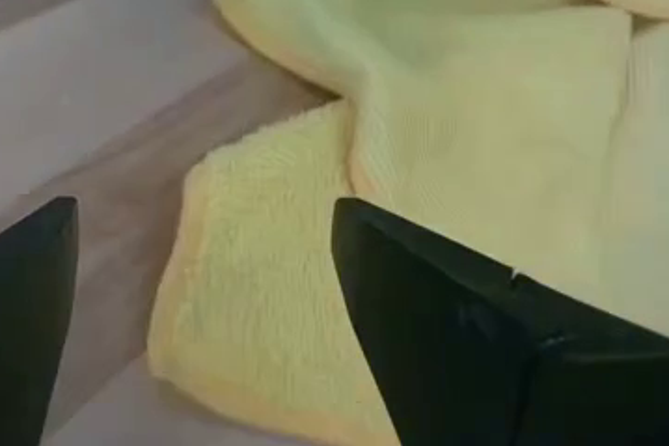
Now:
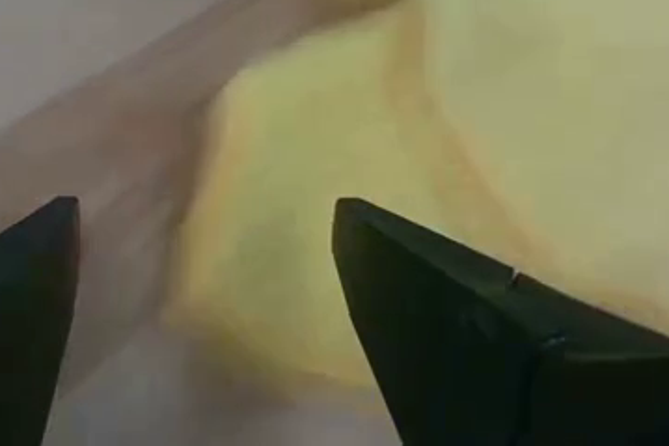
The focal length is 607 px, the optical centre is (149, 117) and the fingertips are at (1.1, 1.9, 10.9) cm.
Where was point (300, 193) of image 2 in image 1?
[258, 261]
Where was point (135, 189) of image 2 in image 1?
[117, 258]
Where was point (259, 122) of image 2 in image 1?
[226, 195]
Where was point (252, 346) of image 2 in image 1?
[212, 391]
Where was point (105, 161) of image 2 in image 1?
[92, 233]
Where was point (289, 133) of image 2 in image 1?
[248, 211]
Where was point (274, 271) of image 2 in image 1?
[235, 328]
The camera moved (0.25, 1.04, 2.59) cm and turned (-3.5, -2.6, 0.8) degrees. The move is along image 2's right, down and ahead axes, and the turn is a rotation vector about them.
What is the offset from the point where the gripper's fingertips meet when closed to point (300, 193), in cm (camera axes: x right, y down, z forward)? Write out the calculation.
Match in image 1: (258, 261)
Lens distortion: small
Corrected for the turn = (258, 261) rotated by (3.5, 2.6, -0.8) degrees = (287, 222)
Parallax in y = 222 - 193 = 29 px
Pixels from centre = 222 - 117 = 105 px
Depth = (focal length * move down - pixels from centre * move ahead) / parallax = (607 * 1.04 - 105 * 2.59) / 29 = (631.28 - 271.95) / 29 = 359.33 / 29 = 12.4 cm
Right of the camera = (x - centre x) * depth / focal length = (300 - 149) * 12.4 / 607 = 3.1 cm
Down from the camera = (y - centre y) * depth / focal length = (193 - 117) * 12.4 / 607 = 1.6 cm
From the fingertips = (right, down, depth) - fingertips = (3.1, 1.6, 12.4) - (1.1, 1.9, 10.9) = (2.0, -0.3, 1.5) cm
Between the fingers? no
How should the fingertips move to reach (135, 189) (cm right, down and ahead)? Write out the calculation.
Match in image 1: (117, 258)
Lens distortion: small
Corrected for the turn = (117, 258) rotated by (3.5, 2.6, -0.8) degrees = (146, 219)
Parallax in y = 219 - 189 = 30 px
Pixels from centre = 219 - 117 = 102 px
Depth = (focal length * move down - pixels from centre * move ahead) / parallax = (607 * 1.04 - 102 * 2.59) / 30 = (631.28 - 264.18) / 30 = 367.1 / 30 = 12.2 cm
Right of the camera = (x - centre x) * depth / focal length = (135 - 149) * 12.2 / 607 = -0.3 cm
Down from the camera = (y - centre y) * depth / focal length = (189 - 117) * 12.2 / 607 = 1.4 cm
From the fingertips = (right, down, depth) - fingertips = (-0.3, 1.4, 12.2) - (1.1, 1.9, 10.9) = (-1.4, -0.5, 1.3) cm
Between the fingers? maybe
